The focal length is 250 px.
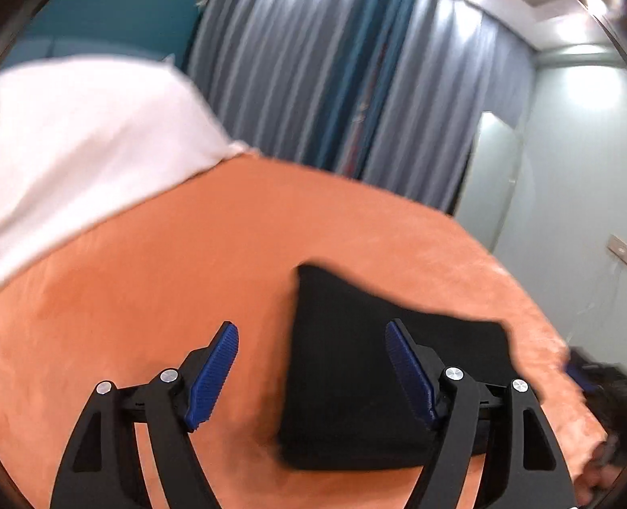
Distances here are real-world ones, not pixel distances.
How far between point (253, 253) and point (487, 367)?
13.80 inches

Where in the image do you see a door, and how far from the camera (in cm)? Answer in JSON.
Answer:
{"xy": [493, 172], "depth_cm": 171.7}

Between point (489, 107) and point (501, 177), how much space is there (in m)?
0.679

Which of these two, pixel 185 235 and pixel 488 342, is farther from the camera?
pixel 185 235

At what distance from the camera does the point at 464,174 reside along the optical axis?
1.569 m

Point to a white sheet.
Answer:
(84, 140)

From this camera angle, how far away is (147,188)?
1.563 feet

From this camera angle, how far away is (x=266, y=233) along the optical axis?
439 millimetres

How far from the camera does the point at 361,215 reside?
67.1 cm

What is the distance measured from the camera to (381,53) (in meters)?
1.239

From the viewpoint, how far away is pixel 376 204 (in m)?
0.834

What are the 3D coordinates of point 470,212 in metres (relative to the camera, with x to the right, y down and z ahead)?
(1.467, -0.402, 1.969)

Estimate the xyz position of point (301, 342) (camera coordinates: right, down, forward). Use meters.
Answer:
(-0.010, 0.070, 0.189)

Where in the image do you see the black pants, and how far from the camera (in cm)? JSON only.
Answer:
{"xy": [352, 377], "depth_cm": 17.1}

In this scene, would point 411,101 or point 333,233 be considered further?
point 411,101

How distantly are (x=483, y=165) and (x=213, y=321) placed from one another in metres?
2.353

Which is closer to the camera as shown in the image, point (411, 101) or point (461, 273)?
point (461, 273)

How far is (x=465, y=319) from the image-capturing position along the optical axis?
10.01 inches

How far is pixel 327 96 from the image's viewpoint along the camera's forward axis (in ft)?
4.763

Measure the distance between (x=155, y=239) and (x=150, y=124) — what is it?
1.246ft

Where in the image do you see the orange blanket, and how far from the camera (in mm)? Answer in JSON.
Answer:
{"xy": [152, 281], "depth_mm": 257}
